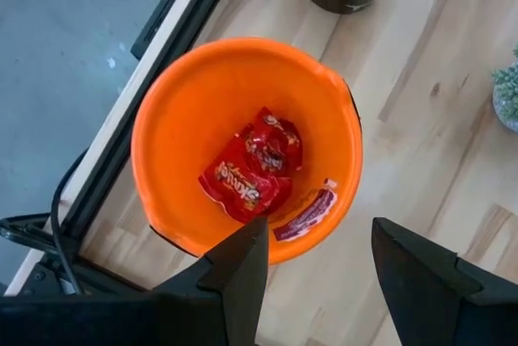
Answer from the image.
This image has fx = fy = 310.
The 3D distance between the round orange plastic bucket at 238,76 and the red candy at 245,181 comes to 9.6 centimeters.
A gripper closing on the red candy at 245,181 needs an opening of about 11.0 centimeters.
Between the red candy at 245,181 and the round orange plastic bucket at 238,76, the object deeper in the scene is the red candy.
